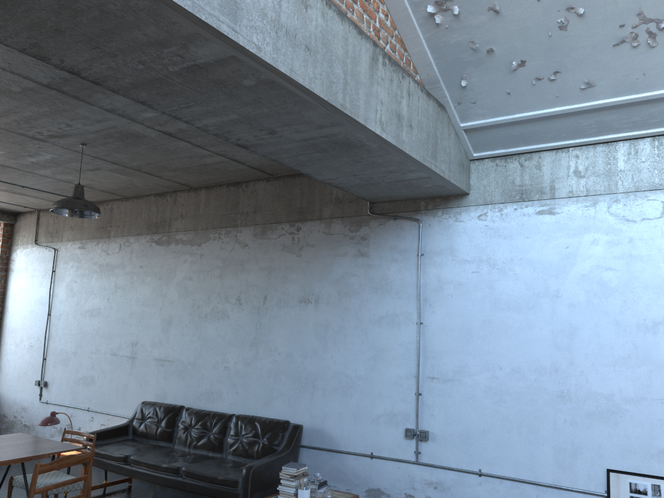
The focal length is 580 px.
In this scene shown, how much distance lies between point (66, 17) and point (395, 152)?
2533 mm

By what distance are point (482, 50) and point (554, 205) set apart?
159cm

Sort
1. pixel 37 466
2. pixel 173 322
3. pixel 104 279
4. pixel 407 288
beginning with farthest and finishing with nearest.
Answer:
pixel 104 279 → pixel 173 322 → pixel 407 288 → pixel 37 466

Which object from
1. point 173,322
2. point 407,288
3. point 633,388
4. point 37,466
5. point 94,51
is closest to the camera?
point 94,51

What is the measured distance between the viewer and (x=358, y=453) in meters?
5.96

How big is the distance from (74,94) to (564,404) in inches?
194

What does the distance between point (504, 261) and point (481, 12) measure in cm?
225

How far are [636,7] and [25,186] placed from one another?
7.71 m

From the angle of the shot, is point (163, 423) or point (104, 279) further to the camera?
point (104, 279)

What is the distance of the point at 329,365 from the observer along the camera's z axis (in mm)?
6317

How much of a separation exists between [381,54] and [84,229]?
21.5 ft

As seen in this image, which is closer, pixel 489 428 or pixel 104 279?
pixel 489 428

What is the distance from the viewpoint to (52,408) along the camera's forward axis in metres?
8.87

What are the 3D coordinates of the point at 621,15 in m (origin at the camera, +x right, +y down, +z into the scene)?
(2.07, -1.67, 4.11)

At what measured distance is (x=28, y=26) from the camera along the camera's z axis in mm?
2770

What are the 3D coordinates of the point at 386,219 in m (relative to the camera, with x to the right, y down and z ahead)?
(0.58, -0.32, 6.19)

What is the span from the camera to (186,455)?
642cm

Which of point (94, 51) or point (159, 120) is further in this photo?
point (159, 120)

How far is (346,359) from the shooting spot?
6212 millimetres

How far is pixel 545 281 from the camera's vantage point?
522 cm

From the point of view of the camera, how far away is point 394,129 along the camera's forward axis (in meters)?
4.32

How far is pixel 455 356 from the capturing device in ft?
18.3

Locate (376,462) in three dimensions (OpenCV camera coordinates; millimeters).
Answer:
(453, 2177, 5858)
